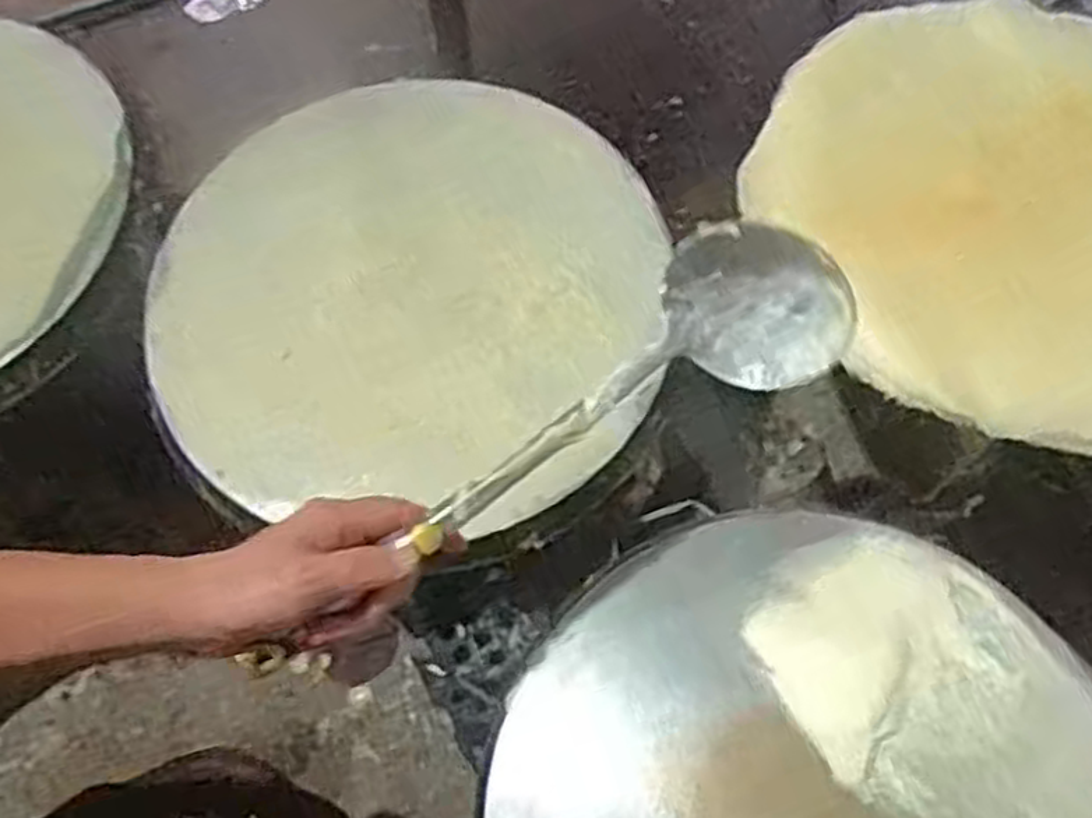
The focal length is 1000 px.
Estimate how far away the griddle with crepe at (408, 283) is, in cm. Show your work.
Opposite edges: (145, 309), (660, 309)
Actual span: about 38.4 cm
Span in pixels = 660 - 145 = 515 px
Depth = focal length * actual span / span in pixels = 1000 * 38.4 / 515 = 74.6 cm
